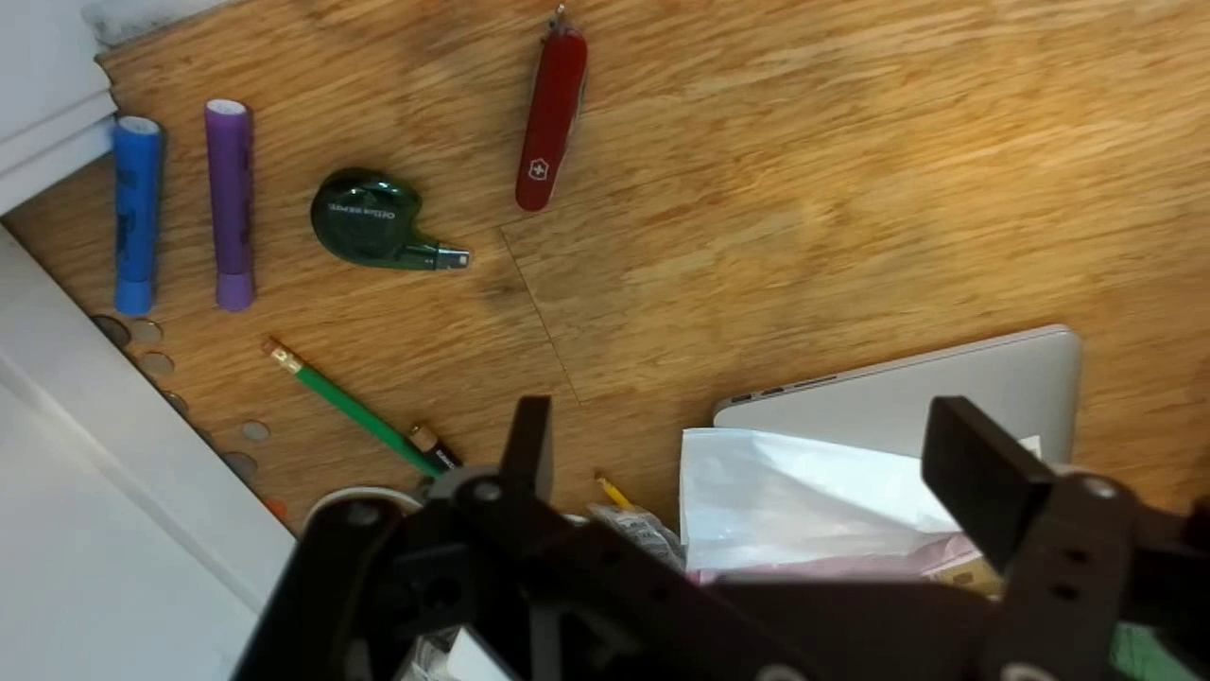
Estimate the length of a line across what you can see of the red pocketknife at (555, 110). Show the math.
True span ≈ 2.2 cm
Endpoints: (529, 105), (576, 114)
Apparent span = sqrt((576 - 529)^2 + (114 - 105)^2) = 48 px
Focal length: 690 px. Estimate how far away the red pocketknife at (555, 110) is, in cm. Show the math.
Depth = focal length * true span / apparent span = 690 * 2.2 / 48 = 31.6 cm
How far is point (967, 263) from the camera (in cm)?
38.4
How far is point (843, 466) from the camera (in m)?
0.443
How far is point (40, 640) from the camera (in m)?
0.332
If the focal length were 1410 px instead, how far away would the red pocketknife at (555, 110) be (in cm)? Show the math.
Depth = focal length * true span / apparent span = 1410 * 2.2 / 48 = 64.6 cm
